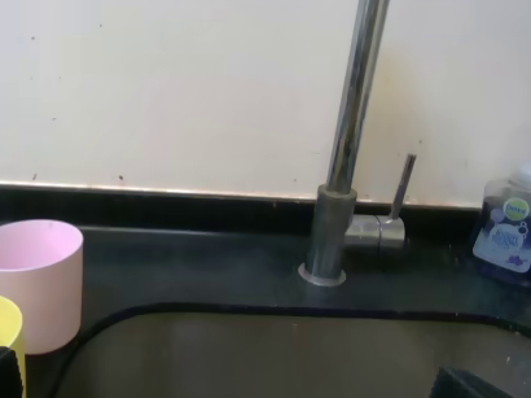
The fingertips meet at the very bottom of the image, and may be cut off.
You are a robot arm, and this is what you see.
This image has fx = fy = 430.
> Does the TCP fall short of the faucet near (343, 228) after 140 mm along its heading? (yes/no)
yes
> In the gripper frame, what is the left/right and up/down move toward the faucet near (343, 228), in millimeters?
right 109 mm, down 114 mm
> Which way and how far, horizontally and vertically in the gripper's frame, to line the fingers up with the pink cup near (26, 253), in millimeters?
left 162 mm, down 99 mm
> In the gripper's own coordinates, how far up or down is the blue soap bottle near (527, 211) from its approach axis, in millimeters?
down 106 mm
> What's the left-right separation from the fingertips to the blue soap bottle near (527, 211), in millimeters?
right 297 mm
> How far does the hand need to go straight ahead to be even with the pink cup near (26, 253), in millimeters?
approx. 216 mm
